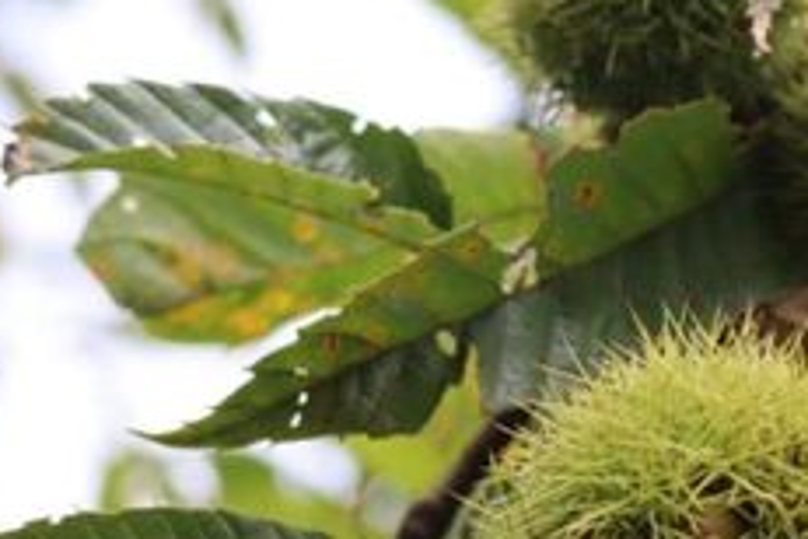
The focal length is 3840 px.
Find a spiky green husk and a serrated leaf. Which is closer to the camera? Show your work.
Spiky green husk: at (666, 502), depth ~ 46.7 cm
Serrated leaf: at (477, 285), depth ~ 53.9 cm
Depths: 46.7 < 53.9
Closer: spiky green husk
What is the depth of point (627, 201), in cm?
55.1
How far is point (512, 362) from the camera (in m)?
0.54
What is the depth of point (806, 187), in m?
0.56
